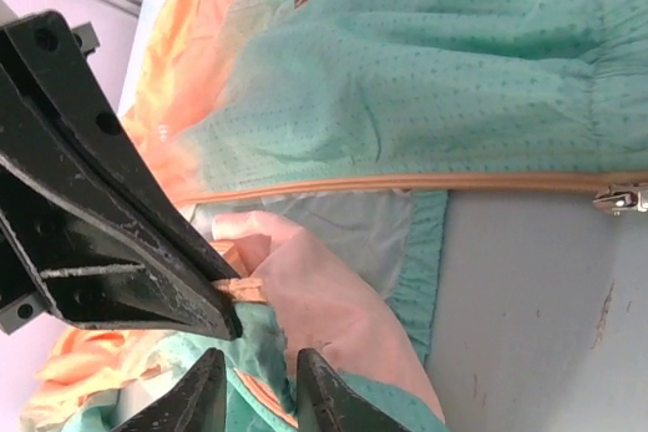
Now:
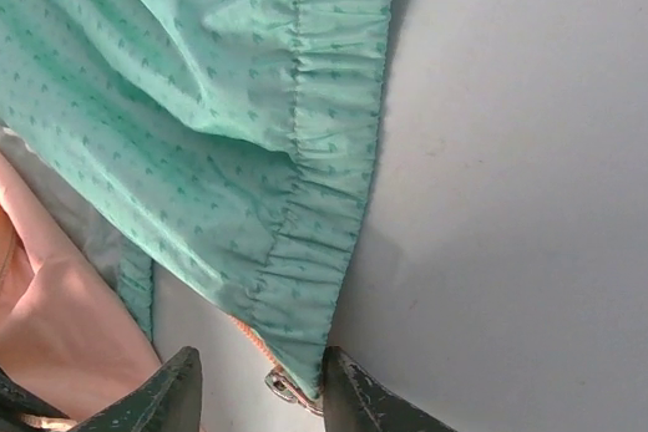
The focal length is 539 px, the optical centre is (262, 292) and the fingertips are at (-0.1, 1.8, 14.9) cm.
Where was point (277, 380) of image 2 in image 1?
[614, 196]
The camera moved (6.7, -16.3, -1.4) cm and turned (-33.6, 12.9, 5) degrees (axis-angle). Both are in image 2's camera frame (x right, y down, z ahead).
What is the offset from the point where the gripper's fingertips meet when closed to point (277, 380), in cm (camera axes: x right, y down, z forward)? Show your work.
In image 1: (614, 196)
Lens distortion: small
Without the rotation = (614, 196) rotated by (33.6, -12.9, -5) degrees = (519, -215)
Shift in y = -215 - 380 = -595 px
Pixels from centre = -215 - 292 = -507 px
Depth = (focal length * move down - pixels from centre * move ahead) / shift = (539 * (-16.3) - (-507) * (-1.4)) / (-595) = (-8785.7 - 709.8) / (-595) = -9495.5 / (-595) = 16.0 cm
Right of the camera = (x - centre x) * depth / focal length = (277 - 262) * 16.0 / 539 = 0.4 cm
Down from the camera = (y - centre y) * depth / focal length = (380 - 292) * 16.0 / 539 = 2.6 cm
Offset = (right, down, depth) - fingertips = (0.4, 2.6, 16.0) - (-0.1, 1.8, 14.9) = (0.5, 0.8, 1.1) cm
If I closed now, would that point be between the fingertips? maybe
